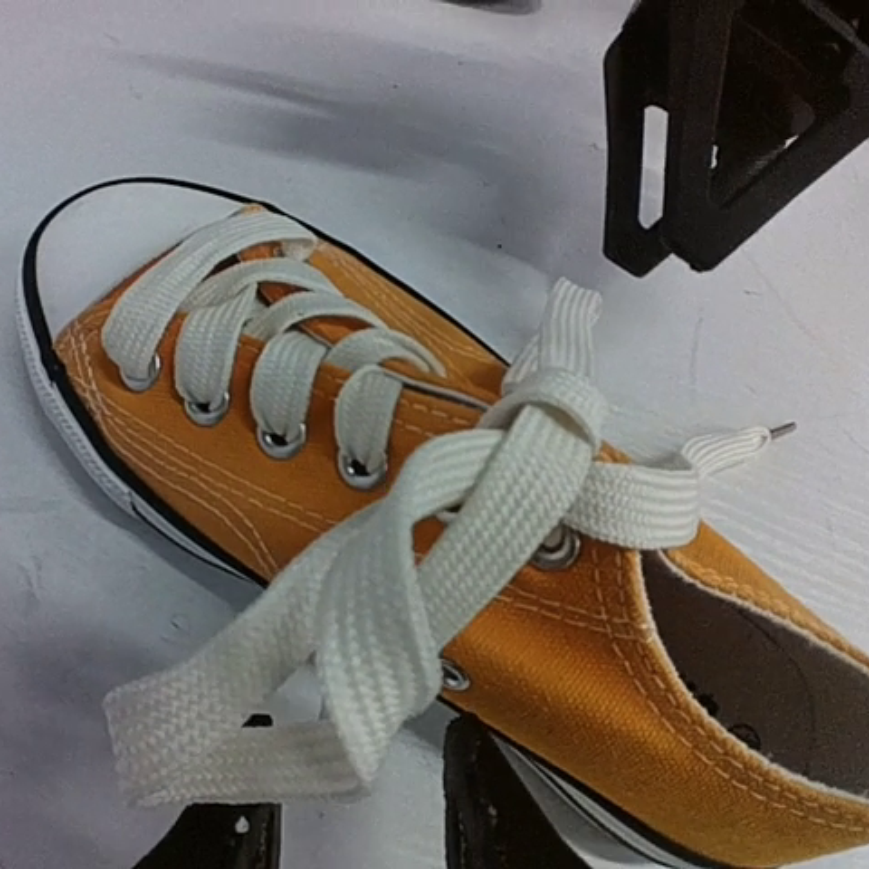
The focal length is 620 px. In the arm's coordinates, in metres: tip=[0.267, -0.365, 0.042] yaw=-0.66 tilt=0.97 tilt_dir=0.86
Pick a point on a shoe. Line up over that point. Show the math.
Shoe: at (254, 388)
Spot straight below the gripper: (372, 735)
Error right in the image ≈ -0.022 m
Error up in the image ≈ 0.059 m
Image right, in the arm's axes = (cos(yaw), sin(yaw)) = (cos(-0.66), sin(-0.66)) = (0.790, -0.613)
Image up, in the arm's axes = (-sin(yaw), cos(yaw)) = (0.613, 0.790)
Move = error right · image right + error up · image up = -0.022 · (0.790, -0.613) + 0.059 · (0.613, 0.790) = (0.019, 0.060) m
Goal = tip + move = (0.267, -0.365) + (0.019, 0.060) = (0.286, -0.305) m
Distance to move = √(0.019² + 0.060²) = 0.063 m
Lined up already (within 0.02 m)? 0.063 ≥ 0.02, so no
